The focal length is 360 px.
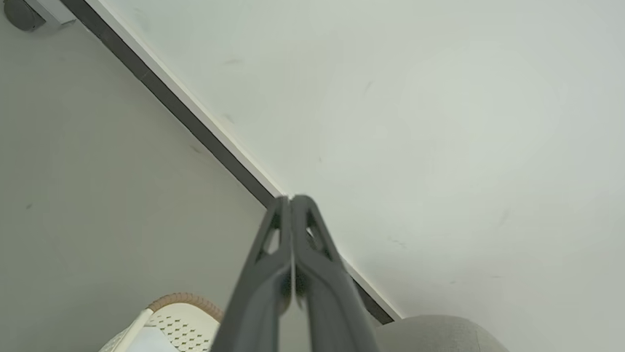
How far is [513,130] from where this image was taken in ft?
2.26

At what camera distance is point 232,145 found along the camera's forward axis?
2.549 ft

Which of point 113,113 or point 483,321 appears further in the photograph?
point 483,321

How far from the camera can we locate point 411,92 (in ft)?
2.21

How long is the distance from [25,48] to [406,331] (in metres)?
0.85

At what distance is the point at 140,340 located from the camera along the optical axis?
16.43 inches

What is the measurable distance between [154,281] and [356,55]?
1.706 feet

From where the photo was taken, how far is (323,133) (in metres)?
0.74

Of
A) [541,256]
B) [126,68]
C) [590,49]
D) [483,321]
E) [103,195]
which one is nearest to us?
[103,195]

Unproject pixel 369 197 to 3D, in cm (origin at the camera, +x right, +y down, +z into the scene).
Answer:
(12.7, 4.8, 81.3)

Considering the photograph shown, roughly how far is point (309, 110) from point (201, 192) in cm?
27.9

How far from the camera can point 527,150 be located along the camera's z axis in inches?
27.78

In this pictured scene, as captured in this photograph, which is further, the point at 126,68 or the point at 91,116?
the point at 126,68

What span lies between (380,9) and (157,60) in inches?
17.36

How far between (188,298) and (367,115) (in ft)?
1.56

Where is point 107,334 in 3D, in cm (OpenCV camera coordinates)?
(-27.5, 21.3, 44.8)

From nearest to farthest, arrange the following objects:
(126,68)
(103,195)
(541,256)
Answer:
(103,195) < (126,68) < (541,256)

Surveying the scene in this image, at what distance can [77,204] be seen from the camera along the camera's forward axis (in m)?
0.50

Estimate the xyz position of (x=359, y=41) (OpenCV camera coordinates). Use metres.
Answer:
(0.082, -0.238, 0.638)

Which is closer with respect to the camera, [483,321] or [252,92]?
[252,92]

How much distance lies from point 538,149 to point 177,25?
0.73m

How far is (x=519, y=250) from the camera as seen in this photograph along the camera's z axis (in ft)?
2.73

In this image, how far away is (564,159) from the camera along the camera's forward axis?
27.75 inches
